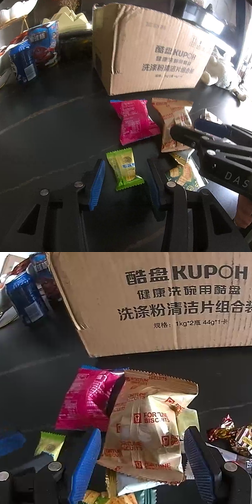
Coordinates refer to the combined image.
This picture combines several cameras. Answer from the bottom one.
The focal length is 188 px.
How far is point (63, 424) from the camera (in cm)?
15.5
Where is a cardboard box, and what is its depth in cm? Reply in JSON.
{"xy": [169, 291], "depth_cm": 14.6}
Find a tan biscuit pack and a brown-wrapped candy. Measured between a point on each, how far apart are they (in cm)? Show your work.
Tan biscuit pack: at (148, 431), depth ≈ 12.0 cm
Brown-wrapped candy: at (246, 438), depth ≈ 11.6 cm
Gap across the image ≈ 7.1 cm
Depth gap = 12.0 - 11.6 = 0.4 cm
Straight-line distance = sqrt(gap across the image^2 + depth gap^2) = sqrt(7.1^2 + 0.4^2) = 7.1 cm
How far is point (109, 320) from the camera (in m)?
0.175
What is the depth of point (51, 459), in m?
0.125
